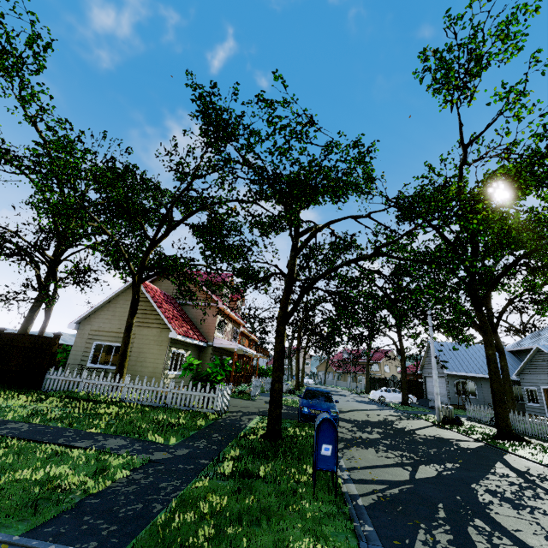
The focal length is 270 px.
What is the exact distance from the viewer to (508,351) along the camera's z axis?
29.2 meters

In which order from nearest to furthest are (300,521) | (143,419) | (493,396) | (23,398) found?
(300,521)
(143,419)
(23,398)
(493,396)

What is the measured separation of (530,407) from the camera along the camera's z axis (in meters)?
22.9

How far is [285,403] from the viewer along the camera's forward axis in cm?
1781

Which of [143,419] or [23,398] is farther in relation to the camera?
[23,398]

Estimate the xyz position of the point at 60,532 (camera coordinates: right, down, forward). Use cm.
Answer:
(-257, 311, 330)

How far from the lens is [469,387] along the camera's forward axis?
2633 centimetres

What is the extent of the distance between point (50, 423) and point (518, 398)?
3504cm

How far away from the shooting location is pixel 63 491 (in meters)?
4.17

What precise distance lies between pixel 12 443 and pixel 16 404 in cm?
473

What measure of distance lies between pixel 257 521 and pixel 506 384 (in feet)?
75.0

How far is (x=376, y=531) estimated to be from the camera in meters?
4.04

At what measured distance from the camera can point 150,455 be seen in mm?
6066

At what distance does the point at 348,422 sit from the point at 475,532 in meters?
10.0

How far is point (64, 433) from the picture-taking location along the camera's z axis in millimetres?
6793

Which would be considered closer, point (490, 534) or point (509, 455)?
point (490, 534)

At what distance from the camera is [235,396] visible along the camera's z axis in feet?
60.4

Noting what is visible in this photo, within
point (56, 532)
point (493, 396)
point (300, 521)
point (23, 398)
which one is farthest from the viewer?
point (493, 396)

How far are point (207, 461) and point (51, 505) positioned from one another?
3095 mm

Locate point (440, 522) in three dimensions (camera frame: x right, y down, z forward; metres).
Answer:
(2.73, 4.07, 4.48)

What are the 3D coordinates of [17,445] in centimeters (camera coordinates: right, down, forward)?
(-527, 353, 563)

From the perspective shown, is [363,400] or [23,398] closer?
[23,398]

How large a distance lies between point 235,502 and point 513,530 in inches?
179
